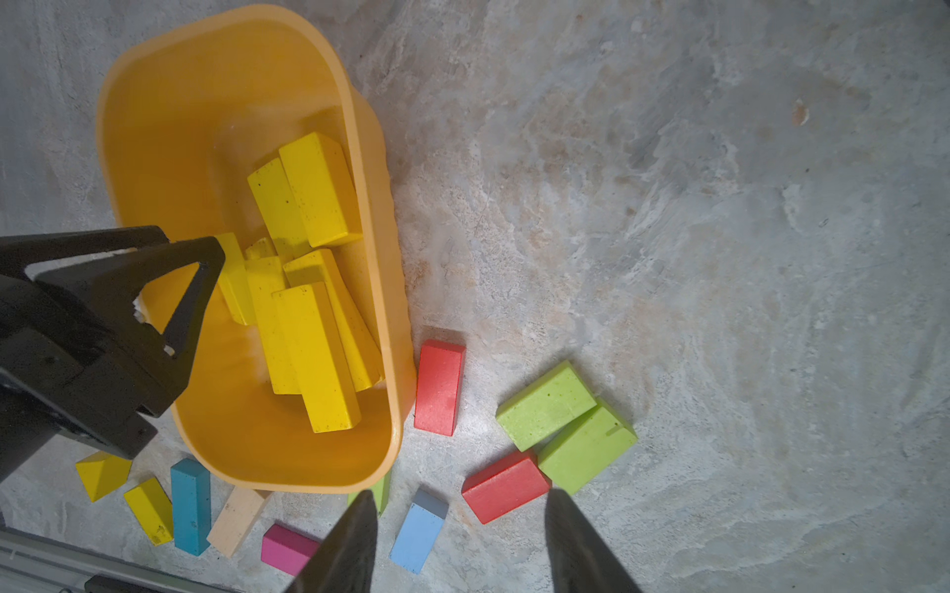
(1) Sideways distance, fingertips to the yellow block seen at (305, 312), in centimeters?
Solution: Left: 9.9 cm.
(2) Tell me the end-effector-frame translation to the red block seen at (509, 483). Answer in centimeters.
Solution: Right: 3.1 cm, down: 12.0 cm, forward: 9.7 cm.
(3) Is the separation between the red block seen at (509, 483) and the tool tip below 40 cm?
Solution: Yes.
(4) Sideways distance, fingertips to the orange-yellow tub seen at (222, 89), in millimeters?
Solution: Left: 152 mm.
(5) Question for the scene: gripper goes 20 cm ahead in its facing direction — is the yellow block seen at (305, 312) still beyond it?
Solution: No.
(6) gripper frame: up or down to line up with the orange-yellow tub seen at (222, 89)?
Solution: Up.
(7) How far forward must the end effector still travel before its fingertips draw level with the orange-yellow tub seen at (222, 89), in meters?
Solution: ~0.178 m.
